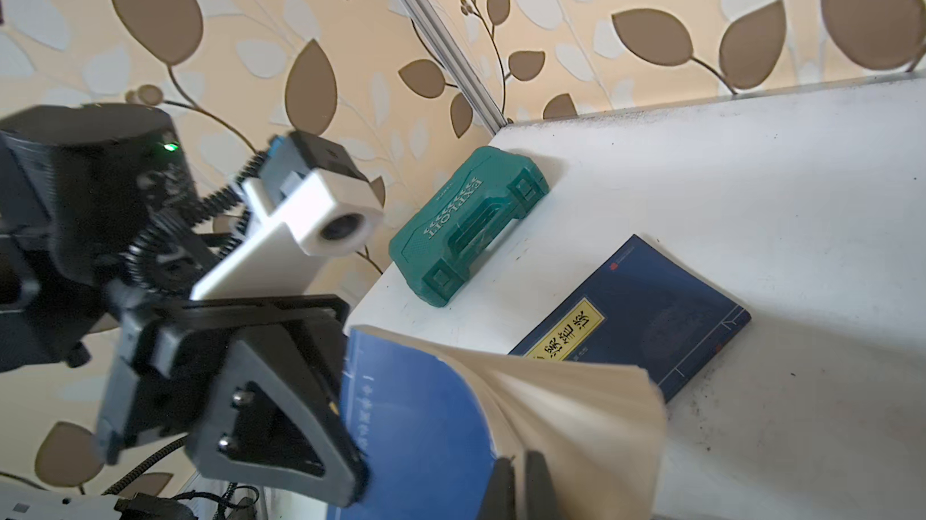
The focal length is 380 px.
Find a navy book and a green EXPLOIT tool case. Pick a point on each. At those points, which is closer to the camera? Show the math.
Navy book: pixel (644, 316), depth ~ 34.1 cm
Green EXPLOIT tool case: pixel (496, 188), depth ~ 56.2 cm
Depths: 34.1 < 56.2
Closer to the camera: navy book
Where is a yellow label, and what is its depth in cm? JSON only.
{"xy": [583, 318], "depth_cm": 37.7}
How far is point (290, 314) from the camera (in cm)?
20.1
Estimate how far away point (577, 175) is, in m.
0.561
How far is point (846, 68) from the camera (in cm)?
39.8
